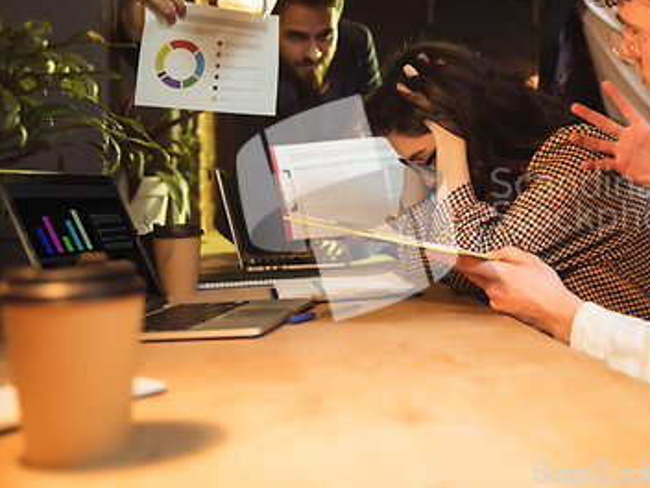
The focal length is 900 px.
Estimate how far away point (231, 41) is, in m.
1.873
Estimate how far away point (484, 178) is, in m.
1.790
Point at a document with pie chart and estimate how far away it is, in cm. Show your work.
Position in the image: (209, 61)
Endpoints: (139, 61), (276, 61)
Size in the image = 276 − 139 = 137 px
Actual size ≈ 27.9 cm
Distance = focal length × actual size / size in the image = 900 × 27.9 / 137 = 183.3 cm
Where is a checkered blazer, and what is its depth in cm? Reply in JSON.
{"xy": [573, 235], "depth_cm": 160.9}
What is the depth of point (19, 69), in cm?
146.6
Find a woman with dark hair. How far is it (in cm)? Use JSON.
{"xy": [525, 187], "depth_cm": 174.7}
